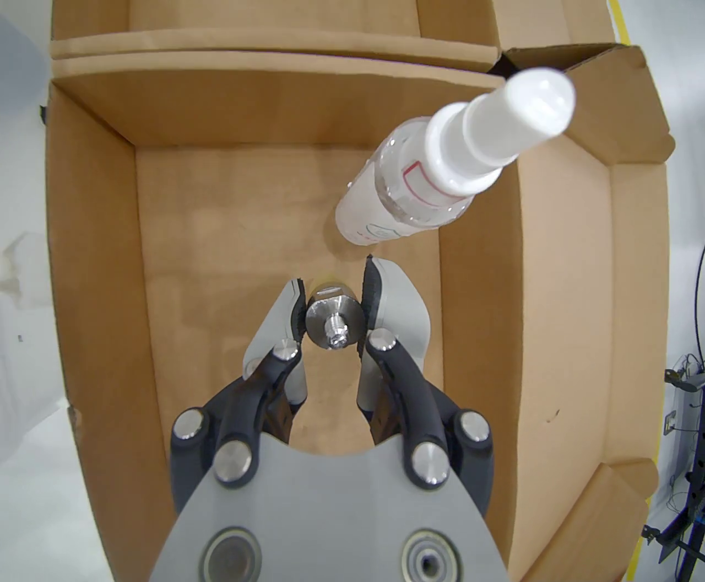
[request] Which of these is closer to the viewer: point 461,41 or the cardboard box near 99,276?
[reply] The cardboard box near 99,276 is closer to the camera.
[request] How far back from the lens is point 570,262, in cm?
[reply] I'd say 17.6 cm.
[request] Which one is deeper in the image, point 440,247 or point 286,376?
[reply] Point 440,247 is the farther one.
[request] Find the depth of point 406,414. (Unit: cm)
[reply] I'd estimate 6.8 cm.
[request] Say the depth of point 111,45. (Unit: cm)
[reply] Around 9.9 cm.
